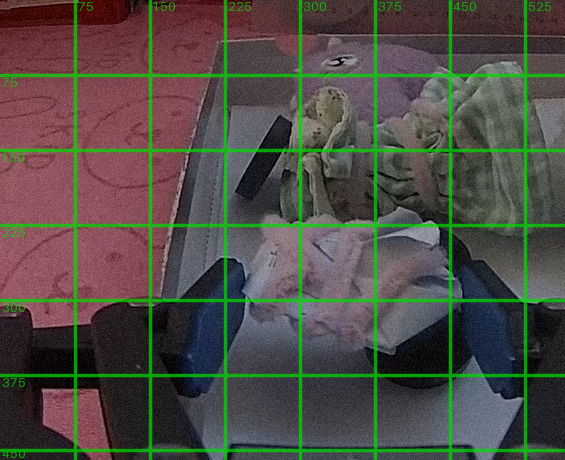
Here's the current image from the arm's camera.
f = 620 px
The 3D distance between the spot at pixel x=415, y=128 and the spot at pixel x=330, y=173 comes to 3 centimeters.
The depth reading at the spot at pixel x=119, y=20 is 40 centimeters.
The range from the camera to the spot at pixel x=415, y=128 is 20 centimeters.
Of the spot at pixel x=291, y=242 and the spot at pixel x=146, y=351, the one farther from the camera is the spot at pixel x=291, y=242.
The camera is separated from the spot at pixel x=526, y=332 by 10 centimeters.
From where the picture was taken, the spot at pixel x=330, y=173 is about 20 centimeters away.
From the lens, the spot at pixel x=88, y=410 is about 17 centimeters away.
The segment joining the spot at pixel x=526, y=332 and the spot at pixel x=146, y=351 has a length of 6 centimeters.
